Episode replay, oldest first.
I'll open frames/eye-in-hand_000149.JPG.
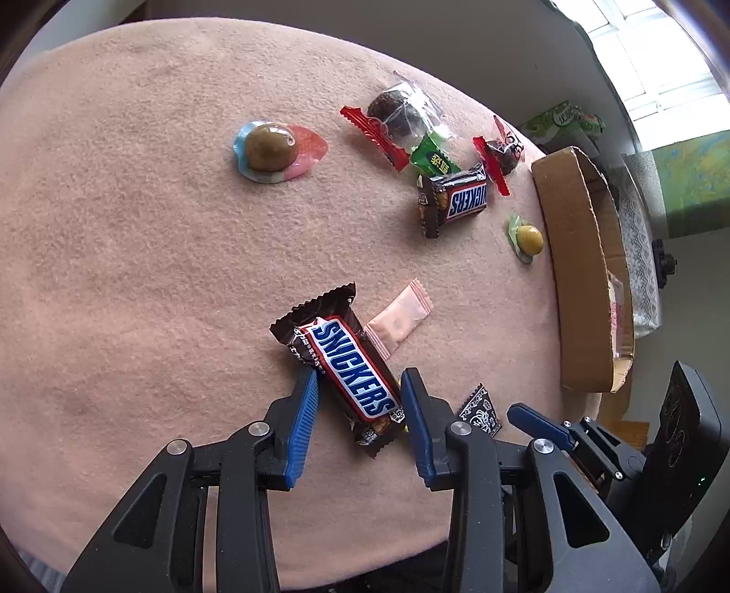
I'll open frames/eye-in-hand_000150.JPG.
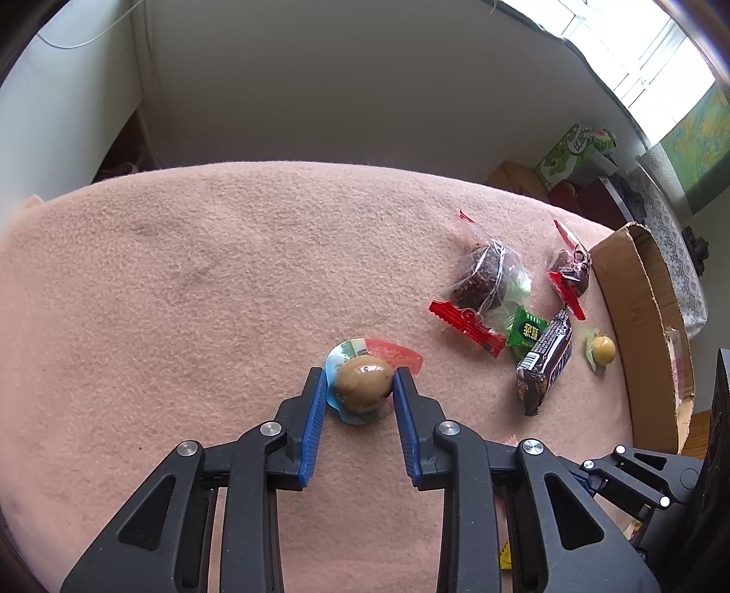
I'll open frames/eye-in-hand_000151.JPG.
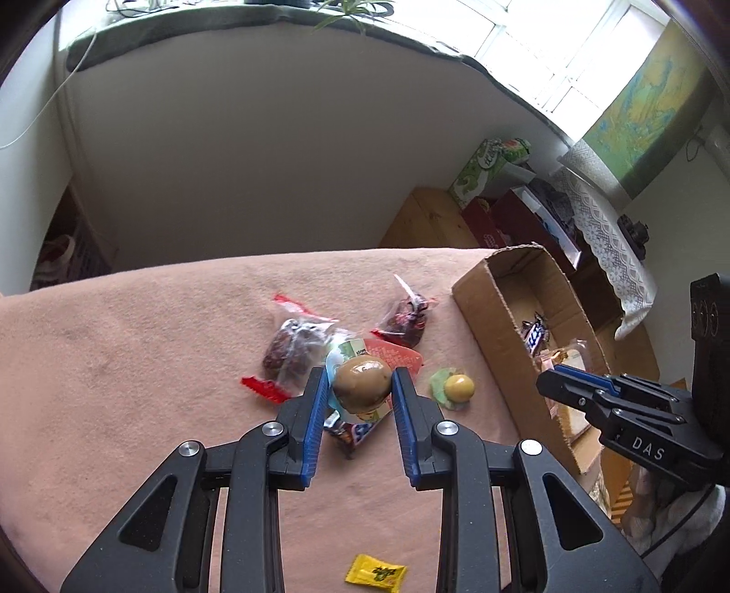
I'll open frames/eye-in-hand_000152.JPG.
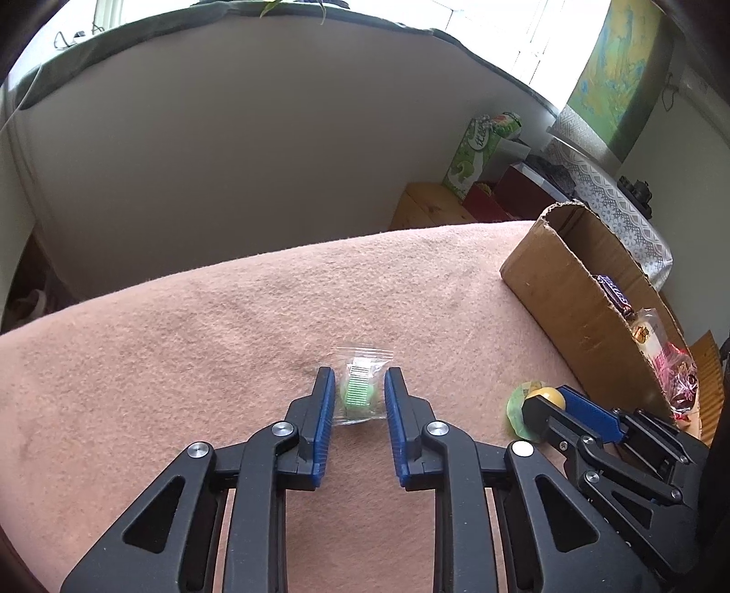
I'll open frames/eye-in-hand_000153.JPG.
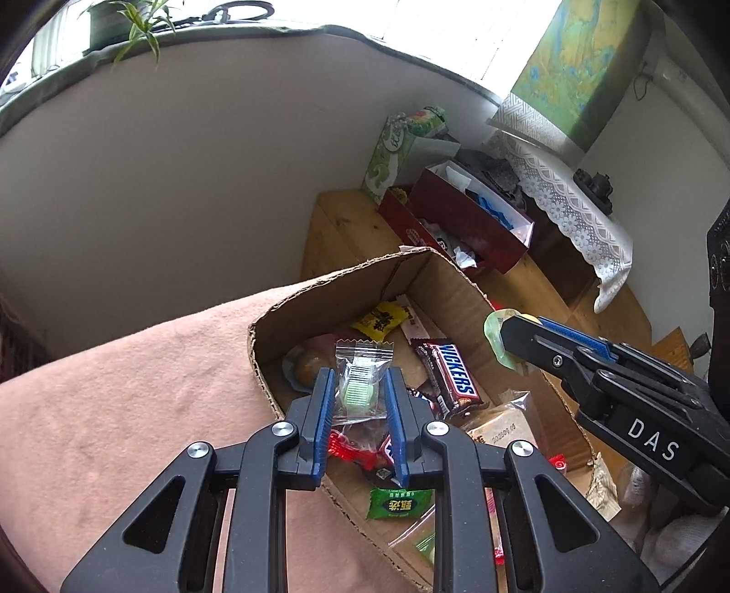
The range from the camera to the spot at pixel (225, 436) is 16.0 cm.
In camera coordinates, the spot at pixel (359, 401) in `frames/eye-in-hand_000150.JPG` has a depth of 11.6 cm.
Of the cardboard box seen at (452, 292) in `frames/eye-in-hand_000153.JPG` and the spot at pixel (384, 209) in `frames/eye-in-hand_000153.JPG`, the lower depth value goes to the cardboard box seen at (452, 292) in `frames/eye-in-hand_000153.JPG`.
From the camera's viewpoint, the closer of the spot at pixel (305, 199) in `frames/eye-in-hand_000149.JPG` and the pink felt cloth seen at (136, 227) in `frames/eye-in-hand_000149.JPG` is the pink felt cloth seen at (136, 227) in `frames/eye-in-hand_000149.JPG`.
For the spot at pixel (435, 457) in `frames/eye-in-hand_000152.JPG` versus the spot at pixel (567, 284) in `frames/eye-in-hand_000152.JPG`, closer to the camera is the spot at pixel (435, 457) in `frames/eye-in-hand_000152.JPG`.
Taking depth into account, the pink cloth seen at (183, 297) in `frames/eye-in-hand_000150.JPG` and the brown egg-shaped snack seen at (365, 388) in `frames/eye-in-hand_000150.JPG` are 10.1 cm apart.
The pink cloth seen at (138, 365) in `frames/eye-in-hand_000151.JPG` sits 16.5 cm from the camera.
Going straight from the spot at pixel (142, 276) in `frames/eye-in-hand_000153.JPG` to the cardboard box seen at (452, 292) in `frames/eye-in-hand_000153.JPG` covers 74.9 cm.
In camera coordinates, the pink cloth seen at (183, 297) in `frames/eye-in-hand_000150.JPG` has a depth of 12.4 cm.
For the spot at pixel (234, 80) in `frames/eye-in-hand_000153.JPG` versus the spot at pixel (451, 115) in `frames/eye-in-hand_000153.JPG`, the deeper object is the spot at pixel (451, 115) in `frames/eye-in-hand_000153.JPG`.
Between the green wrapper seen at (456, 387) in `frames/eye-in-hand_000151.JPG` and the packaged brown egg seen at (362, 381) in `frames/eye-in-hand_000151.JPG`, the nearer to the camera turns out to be the packaged brown egg.
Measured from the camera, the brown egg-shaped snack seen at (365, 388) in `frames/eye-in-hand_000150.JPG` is 11.5 cm away.
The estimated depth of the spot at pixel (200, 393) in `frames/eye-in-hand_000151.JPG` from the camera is 17.7 cm.
